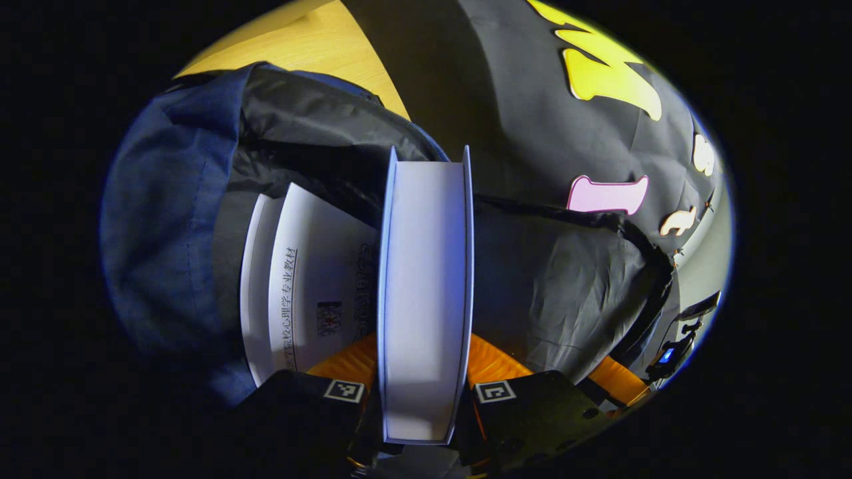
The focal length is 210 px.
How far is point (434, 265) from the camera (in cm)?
9.9
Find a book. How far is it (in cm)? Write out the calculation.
Position in the image: (427, 220)
Edges: (378, 293), (472, 296)
Size in the image = √((472 - 378)² + (296 - 293)²) = 94 px
Real size ≈ 4.3 cm
Depth = focal length · real size / size in the image = 210 · 4.3 / 94 = 9.6 cm
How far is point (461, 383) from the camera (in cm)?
7.7
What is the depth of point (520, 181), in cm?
46.2
